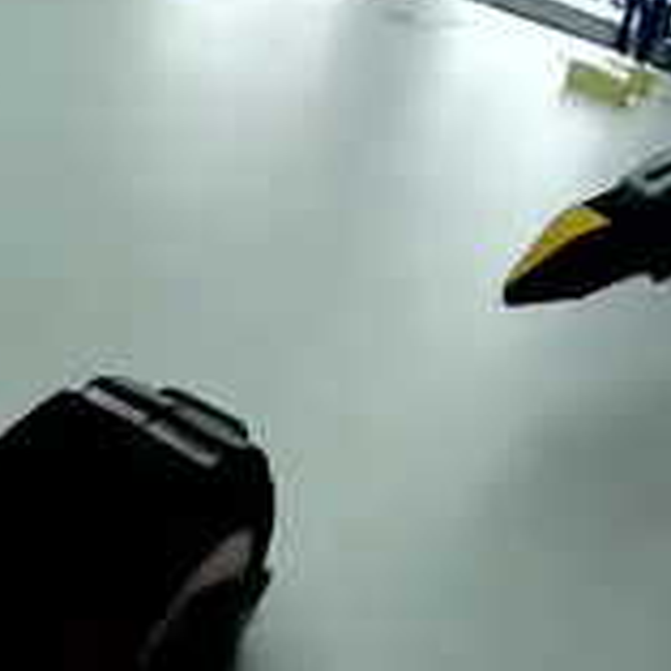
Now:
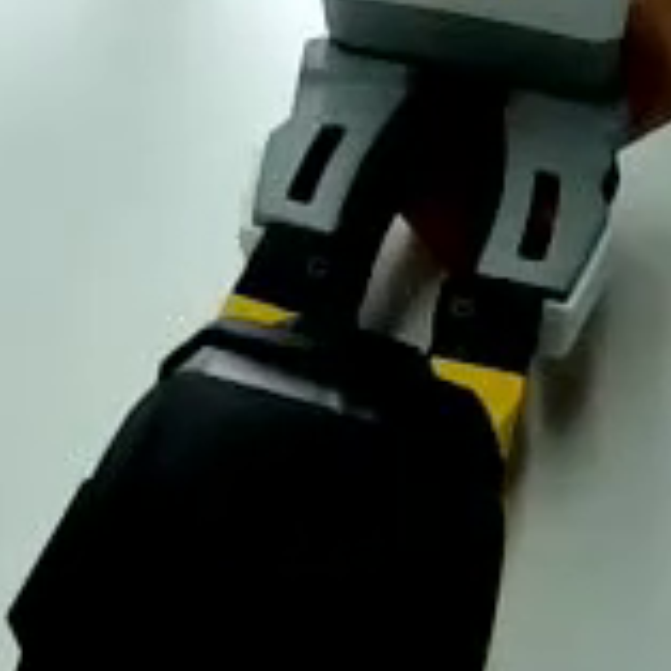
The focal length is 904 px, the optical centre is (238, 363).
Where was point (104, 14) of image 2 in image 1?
[247, 173]
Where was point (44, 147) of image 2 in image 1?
[162, 273]
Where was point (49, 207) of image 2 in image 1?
[151, 318]
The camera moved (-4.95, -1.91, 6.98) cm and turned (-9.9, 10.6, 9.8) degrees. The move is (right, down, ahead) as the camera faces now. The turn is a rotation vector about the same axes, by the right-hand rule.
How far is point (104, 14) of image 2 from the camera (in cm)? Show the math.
In image 1: (247, 173)
Lens distortion: too large to triangulate
Depth by eye ≈ 42.1 cm
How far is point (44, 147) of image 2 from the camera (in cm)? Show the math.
In image 1: (162, 273)
Lens distortion: too large to triangulate
Depth by eye ≈ 29.9 cm
